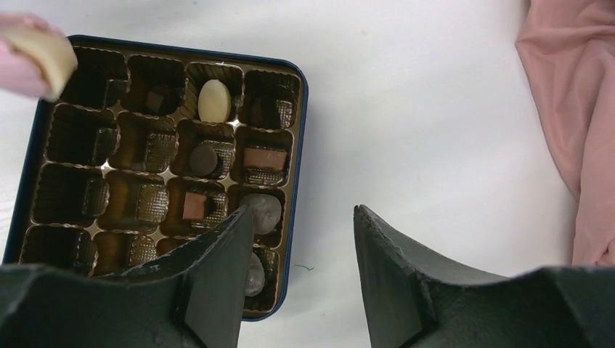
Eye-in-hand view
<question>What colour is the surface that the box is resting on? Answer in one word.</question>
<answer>White</answer>
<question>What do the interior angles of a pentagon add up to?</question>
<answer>The interior angles of a pentagon add up to 540 degrees.</answer>
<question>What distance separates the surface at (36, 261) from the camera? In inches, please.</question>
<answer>8.4 inches</answer>
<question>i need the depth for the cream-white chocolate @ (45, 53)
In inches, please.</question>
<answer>5.1 inches</answer>
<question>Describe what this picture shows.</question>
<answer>A partly empty box of chocolates sits on a white surface, with black gripper fingers in front, a pink cloth at the right and a blurry pale object at the upper left.</answer>
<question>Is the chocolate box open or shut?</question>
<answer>The chocolate box is open.</answer>
